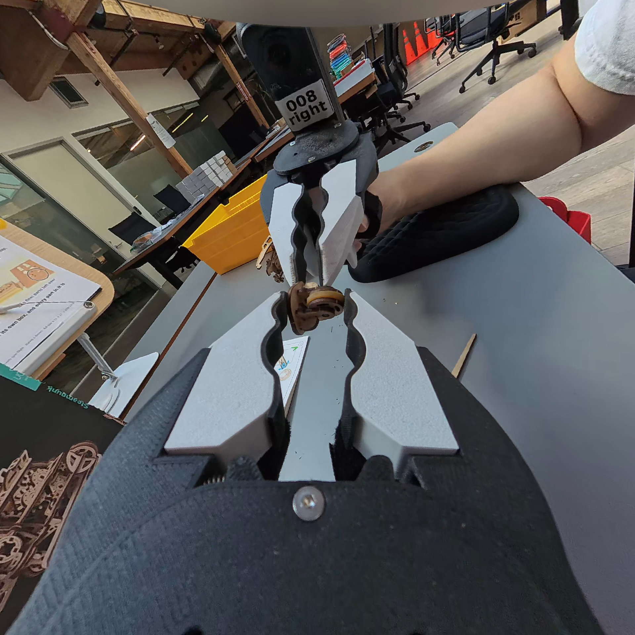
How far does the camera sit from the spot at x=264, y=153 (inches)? Maybe 61.6 in.
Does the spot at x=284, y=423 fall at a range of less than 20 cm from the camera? no
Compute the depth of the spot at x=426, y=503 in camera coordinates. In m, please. Somewhere near 0.050 m.
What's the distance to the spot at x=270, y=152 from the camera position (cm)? Maybe 154.7 cm.
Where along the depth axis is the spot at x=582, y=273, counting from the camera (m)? Its depth is about 0.193 m.
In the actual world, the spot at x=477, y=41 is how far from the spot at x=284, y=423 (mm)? 4192 mm
